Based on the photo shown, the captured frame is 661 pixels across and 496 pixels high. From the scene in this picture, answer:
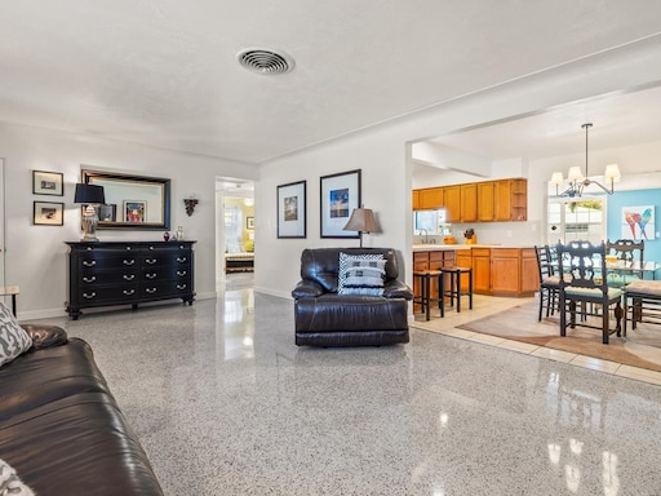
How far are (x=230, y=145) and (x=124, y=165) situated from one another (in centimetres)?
155

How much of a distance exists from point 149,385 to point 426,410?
6.30ft

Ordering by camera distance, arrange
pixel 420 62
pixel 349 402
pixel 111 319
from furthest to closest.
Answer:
1. pixel 111 319
2. pixel 420 62
3. pixel 349 402

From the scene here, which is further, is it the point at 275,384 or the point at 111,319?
the point at 111,319

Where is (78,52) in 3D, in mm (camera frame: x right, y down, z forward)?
(-1904, -1482, 2908)

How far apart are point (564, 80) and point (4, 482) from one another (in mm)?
4002

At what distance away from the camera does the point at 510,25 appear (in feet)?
7.94

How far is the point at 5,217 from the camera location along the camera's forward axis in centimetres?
479

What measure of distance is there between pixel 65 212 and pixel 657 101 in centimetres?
726

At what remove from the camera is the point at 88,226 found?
5.17 metres

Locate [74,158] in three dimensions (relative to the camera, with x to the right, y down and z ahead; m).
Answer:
(-3.47, -1.22, 5.23)

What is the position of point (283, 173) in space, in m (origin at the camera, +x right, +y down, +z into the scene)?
(-0.82, -1.31, 6.60)

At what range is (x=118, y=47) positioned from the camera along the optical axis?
111 inches

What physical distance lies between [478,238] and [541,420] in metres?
5.61

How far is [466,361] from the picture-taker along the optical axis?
311 cm

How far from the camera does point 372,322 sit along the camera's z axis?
342 cm

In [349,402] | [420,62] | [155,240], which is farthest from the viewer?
[155,240]

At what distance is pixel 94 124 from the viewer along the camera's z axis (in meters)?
4.69

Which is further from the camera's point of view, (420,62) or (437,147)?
(437,147)

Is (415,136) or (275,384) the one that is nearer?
(275,384)

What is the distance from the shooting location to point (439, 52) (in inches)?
110

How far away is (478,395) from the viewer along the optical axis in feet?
7.99

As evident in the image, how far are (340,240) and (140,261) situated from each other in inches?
110
